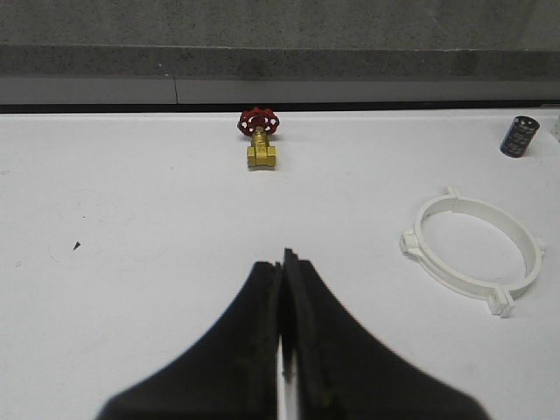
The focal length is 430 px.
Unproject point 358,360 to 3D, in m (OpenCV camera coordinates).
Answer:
(0.013, 0.028, 0.071)

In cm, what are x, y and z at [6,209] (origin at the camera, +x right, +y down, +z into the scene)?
(-28.5, 2.0, 45.0)

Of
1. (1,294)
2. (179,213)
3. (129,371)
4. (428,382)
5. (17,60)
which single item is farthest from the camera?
(17,60)

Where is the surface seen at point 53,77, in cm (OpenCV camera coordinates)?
(-28.5, -14.2, 54.3)

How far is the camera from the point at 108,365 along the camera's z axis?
1.113 feet

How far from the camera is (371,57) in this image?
1.834ft

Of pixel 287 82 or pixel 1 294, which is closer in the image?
pixel 1 294

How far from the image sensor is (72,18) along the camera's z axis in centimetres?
55.8

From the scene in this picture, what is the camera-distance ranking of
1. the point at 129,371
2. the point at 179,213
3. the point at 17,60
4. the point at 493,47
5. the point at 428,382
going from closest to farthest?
the point at 428,382 < the point at 129,371 < the point at 179,213 < the point at 17,60 < the point at 493,47

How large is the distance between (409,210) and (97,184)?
0.352 metres

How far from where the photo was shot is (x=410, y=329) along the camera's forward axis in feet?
1.230

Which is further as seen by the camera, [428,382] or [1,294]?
[1,294]

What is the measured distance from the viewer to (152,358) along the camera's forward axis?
34.5cm

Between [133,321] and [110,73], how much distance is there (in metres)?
0.327

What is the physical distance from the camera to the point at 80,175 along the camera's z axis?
49.3 cm

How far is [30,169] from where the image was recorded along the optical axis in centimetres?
49.6

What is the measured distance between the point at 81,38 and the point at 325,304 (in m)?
0.539

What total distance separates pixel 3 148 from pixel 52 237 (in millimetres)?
172

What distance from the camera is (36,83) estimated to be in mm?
547

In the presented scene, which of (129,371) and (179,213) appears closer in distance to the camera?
(129,371)

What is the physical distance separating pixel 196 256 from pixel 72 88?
304 millimetres

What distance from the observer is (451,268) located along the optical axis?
0.426 m

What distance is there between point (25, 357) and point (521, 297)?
16.98 inches
